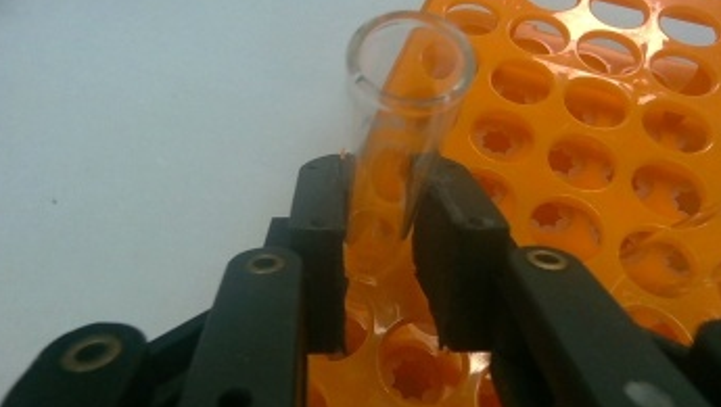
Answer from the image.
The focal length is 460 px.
Operator: Tell me the distance from the camera to the orange rack seen at column 617, row 105.
Robot: about 5.3 inches
Operator: What's the distance from my viewpoint to pixel column 111, row 76?
Robot: about 8.2 inches
Operator: camera to pixel column 138, row 147 distance pls
Robot: about 7.4 inches
Operator: camera to pixel column 228, row 224 distance pls
Robot: about 6.8 inches
Operator: Work out whether pixel column 168, row 153 or pixel column 682, row 84 is the more distant one.
Robot: pixel column 168, row 153
Operator: Depth reading at pixel column 1, row 216?
Robot: about 6.8 inches
